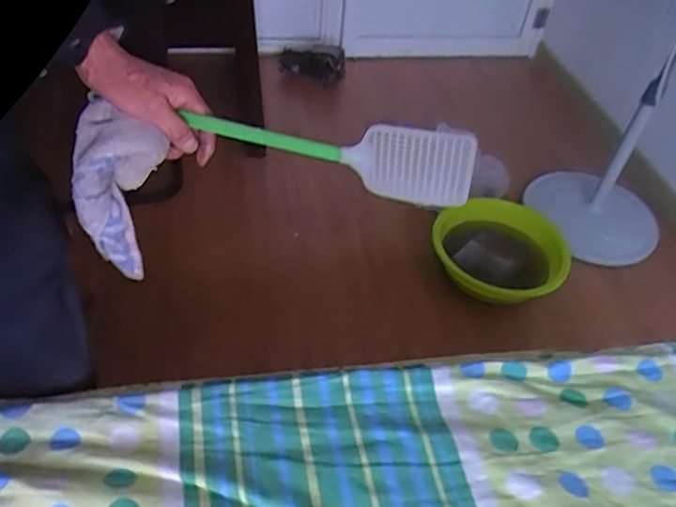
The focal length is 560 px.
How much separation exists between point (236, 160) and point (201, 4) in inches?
18.90

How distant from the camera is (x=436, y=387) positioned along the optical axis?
0.752 meters

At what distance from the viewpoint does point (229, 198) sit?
1805 mm

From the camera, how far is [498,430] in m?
0.714

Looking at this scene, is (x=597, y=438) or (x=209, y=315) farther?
(x=209, y=315)

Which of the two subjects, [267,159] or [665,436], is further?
[267,159]

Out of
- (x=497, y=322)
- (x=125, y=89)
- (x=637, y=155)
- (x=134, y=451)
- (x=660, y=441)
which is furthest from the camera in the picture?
(x=637, y=155)

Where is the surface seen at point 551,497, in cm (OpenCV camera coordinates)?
(25.1, 28.6, 65.7)

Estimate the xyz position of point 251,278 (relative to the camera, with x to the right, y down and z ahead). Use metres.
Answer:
(-0.259, 0.074, 1.666)

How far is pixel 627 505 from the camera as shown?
659 mm

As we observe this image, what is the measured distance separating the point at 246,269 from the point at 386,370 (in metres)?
0.992

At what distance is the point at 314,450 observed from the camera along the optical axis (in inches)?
26.70

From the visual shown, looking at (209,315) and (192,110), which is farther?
(209,315)

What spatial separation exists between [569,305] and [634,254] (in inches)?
17.78

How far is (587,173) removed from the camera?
2326mm

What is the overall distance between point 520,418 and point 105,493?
509mm

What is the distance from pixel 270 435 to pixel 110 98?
0.425m

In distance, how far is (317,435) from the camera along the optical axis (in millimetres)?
688

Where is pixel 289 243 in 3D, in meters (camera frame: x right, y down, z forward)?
(-0.147, -0.030, 1.704)

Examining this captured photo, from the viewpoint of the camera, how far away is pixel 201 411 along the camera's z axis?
697mm

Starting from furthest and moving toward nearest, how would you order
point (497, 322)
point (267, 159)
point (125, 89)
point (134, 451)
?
point (267, 159), point (497, 322), point (134, 451), point (125, 89)

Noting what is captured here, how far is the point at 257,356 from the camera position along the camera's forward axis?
149.4 centimetres

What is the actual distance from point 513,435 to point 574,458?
7.6cm
